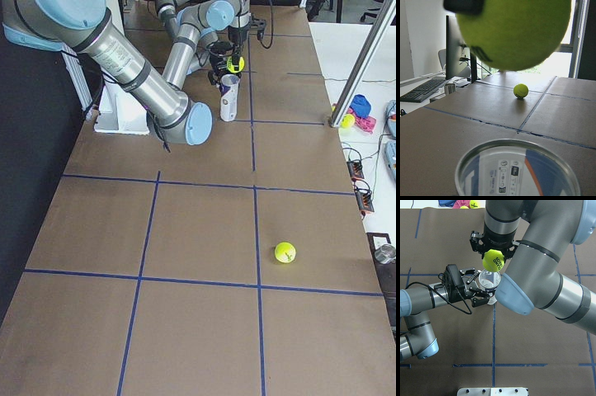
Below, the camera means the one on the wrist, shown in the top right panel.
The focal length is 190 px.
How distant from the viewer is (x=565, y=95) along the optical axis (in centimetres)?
92.0

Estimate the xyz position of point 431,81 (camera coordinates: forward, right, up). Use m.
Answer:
(1.399, -0.489, 0.119)

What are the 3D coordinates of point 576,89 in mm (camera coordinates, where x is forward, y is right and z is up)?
(1018, 418, 47)

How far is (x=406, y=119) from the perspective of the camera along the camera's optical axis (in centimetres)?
64.2

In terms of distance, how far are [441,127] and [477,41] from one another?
52.4cm

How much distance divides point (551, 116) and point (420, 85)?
96.1 cm

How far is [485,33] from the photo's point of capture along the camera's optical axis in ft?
0.384

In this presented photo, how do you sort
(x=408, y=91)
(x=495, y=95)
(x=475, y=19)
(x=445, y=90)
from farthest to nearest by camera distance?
(x=408, y=91) → (x=445, y=90) → (x=495, y=95) → (x=475, y=19)

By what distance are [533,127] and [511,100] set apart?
0.247m

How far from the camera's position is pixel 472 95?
89.5cm

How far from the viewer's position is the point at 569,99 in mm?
871

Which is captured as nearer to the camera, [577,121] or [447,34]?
[577,121]

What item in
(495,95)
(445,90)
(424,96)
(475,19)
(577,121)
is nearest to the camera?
(475,19)

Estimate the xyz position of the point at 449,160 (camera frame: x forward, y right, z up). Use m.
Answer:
(0.449, -0.115, -0.149)

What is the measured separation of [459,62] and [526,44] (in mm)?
1101

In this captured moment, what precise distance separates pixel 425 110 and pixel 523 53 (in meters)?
0.666

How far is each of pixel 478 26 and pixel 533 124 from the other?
1.797 feet

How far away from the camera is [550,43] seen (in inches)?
4.86

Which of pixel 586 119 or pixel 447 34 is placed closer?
pixel 586 119

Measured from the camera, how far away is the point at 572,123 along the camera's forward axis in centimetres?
64.1

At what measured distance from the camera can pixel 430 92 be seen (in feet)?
3.876

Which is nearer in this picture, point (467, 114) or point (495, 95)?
point (467, 114)

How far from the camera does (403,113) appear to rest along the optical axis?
2.425ft
